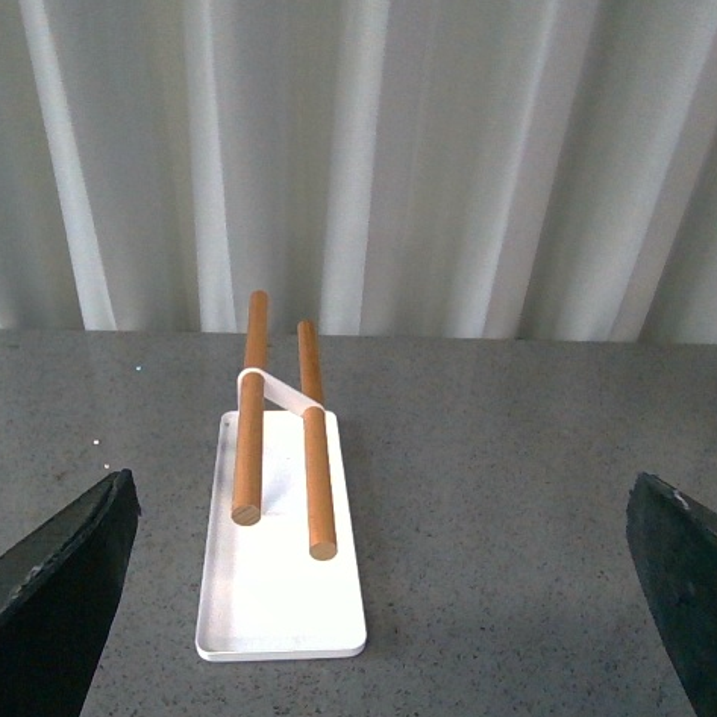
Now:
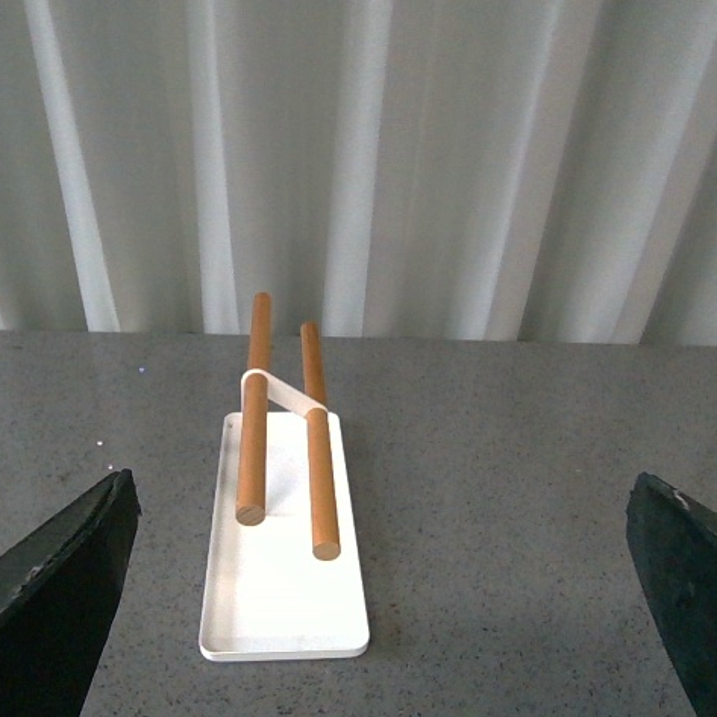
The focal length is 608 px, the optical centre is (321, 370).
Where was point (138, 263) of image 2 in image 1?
[135, 261]
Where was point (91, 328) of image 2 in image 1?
[88, 326]
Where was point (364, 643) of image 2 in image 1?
[361, 643]
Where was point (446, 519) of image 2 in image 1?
[443, 518]
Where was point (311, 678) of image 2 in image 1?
[308, 678]
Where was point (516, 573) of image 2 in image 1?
[513, 572]
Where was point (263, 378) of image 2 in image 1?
[259, 376]
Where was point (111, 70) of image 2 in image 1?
[107, 68]
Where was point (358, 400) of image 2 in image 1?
[355, 399]
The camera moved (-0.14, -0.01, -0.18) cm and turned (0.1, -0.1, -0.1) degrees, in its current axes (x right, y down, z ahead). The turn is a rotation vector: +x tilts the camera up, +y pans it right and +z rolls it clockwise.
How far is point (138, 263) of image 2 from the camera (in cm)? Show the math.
Same point in image 1: (135, 261)
Lens distortion: small
Without the rotation = (135, 261) rotated by (-0.1, 0.1, 0.1) degrees = (136, 262)
Shift in x = 136 − 138 = -2 px, too small to triangulate
Depth by eye ≈ 69.8 cm
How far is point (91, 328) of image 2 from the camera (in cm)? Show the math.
Same point in image 1: (88, 326)
Lens distortion: small
Without the rotation = (88, 326) rotated by (-0.1, 0.1, 0.1) degrees = (89, 327)
Shift in x = 89 − 91 = -2 px, too small to triangulate
Depth by eye ≈ 74.1 cm
